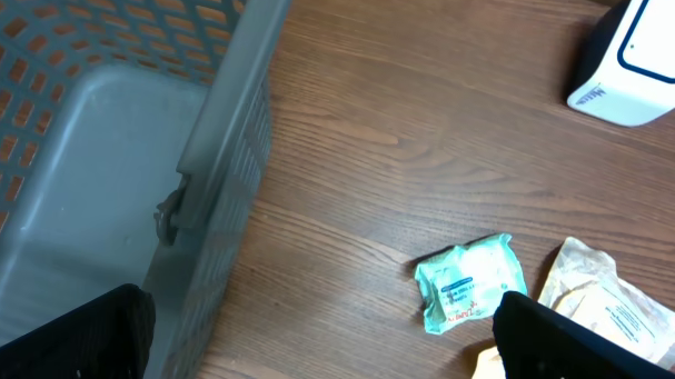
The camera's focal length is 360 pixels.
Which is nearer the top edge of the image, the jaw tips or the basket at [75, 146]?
the basket at [75, 146]
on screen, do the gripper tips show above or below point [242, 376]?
above
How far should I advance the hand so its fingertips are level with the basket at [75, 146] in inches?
11.6 in
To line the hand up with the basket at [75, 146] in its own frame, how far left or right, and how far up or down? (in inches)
left 10.5 in and down 2.6 in
